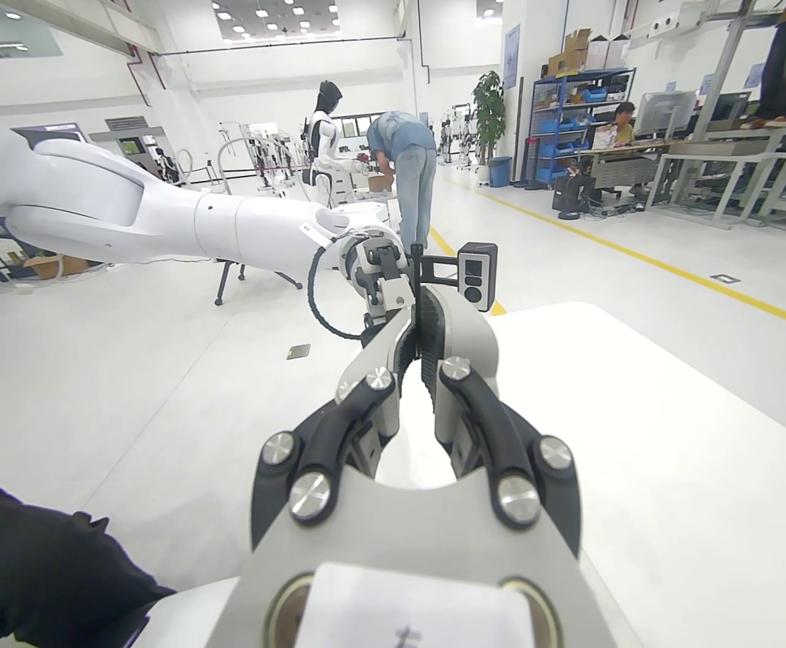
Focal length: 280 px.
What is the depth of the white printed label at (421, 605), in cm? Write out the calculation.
True span ≈ 3.6 cm
Edges: (306, 605), (527, 605)
Span in the image = 527 − 306 = 221 px
Distance from the camera = focal length × true span ÷ span in the image = 280 × 3.6 ÷ 221 = 4.6 cm
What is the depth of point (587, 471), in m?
0.35
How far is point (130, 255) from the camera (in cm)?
31.5
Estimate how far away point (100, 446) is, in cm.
121.3
